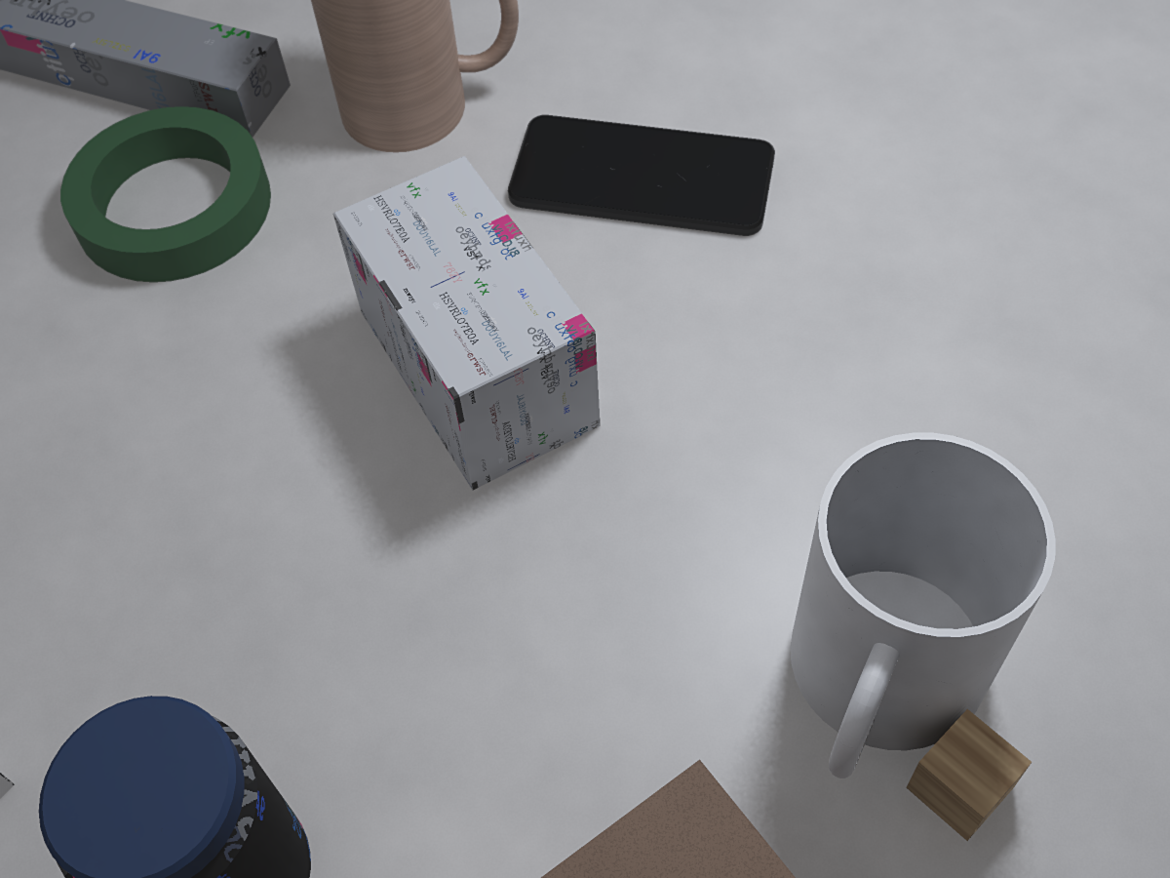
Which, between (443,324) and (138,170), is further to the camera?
(138,170)

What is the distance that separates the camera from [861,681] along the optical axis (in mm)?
474

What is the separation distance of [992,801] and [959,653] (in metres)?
0.077

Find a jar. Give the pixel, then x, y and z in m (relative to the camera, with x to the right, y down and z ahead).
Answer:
[166,800], at (-0.139, 0.120, 0.441)

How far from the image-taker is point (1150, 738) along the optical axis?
556 mm

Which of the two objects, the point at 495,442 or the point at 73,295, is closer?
the point at 495,442

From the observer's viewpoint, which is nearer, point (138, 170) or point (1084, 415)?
point (1084, 415)

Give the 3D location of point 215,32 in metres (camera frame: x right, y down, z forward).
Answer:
(-0.213, -0.234, 0.767)

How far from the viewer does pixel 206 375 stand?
67.9 cm

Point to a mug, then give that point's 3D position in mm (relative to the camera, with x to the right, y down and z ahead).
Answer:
(922, 567), at (149, 57, 588)

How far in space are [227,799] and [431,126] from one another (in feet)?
1.413

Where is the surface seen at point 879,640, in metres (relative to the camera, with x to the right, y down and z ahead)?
(0.107, 0.073, 0.481)

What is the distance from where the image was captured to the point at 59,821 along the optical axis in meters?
0.439

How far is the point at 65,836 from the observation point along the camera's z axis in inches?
17.17

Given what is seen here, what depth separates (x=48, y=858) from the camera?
1.794 ft

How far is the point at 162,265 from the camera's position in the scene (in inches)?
27.70

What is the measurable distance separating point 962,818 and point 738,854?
0.096 m

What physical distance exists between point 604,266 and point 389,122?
0.493 feet

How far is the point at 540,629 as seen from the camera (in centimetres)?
59.4
